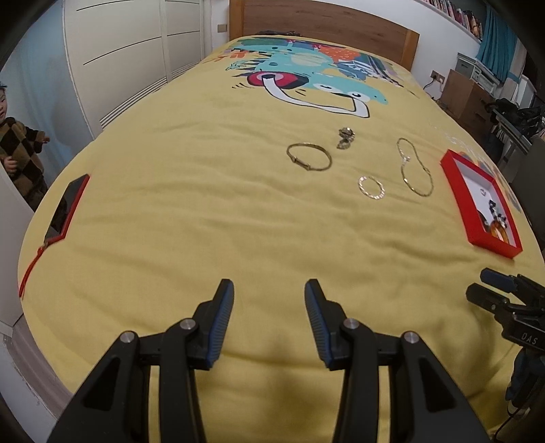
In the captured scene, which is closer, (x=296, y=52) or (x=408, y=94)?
(x=408, y=94)

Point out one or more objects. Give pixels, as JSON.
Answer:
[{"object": "red case", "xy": [64, 208]}, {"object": "gold bangle", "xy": [309, 161]}, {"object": "small silver hoop", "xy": [371, 186]}, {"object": "wooden headboard", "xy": [324, 24]}, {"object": "red box", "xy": [457, 190]}, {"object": "gold chain necklace", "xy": [413, 167]}]

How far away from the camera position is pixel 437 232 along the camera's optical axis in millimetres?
225

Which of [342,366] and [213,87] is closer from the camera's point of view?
[342,366]

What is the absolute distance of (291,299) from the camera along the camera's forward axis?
18.5 centimetres

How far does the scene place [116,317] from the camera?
15.9cm

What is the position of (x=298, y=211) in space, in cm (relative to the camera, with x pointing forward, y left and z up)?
(23.9, -3.3, 2.1)

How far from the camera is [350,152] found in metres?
0.307

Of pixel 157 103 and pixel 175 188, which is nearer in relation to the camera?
pixel 175 188

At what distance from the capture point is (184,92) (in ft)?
1.572

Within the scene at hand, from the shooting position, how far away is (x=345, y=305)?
182 millimetres

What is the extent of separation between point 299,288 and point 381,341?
0.124 metres

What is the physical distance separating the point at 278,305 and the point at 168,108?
514 mm

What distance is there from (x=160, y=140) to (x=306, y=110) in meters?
0.295

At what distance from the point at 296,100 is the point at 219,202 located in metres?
0.333

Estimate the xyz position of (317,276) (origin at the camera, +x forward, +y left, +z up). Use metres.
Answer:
(0.199, -0.047, -0.045)

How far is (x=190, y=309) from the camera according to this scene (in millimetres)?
174

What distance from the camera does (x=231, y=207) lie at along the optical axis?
23.9 cm
